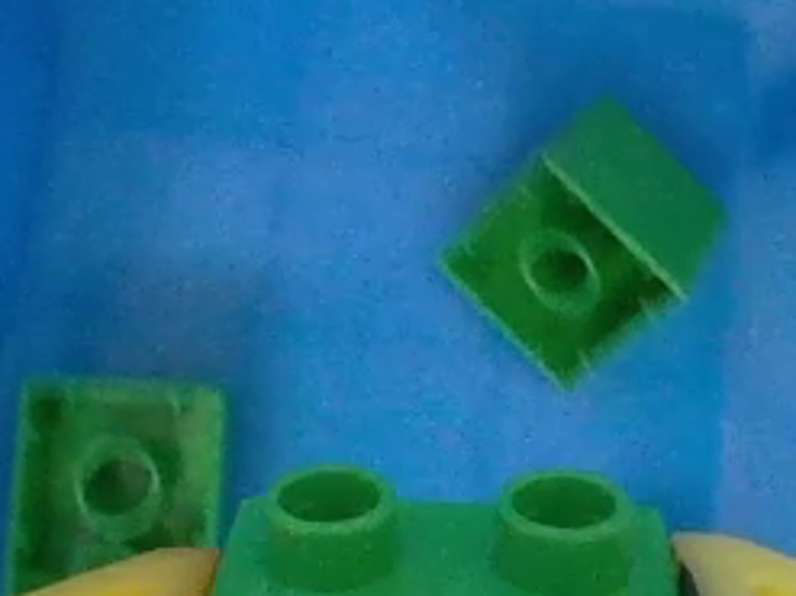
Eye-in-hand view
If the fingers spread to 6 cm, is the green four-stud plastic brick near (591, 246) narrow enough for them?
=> Yes
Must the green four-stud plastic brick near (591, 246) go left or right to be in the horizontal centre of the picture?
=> Left
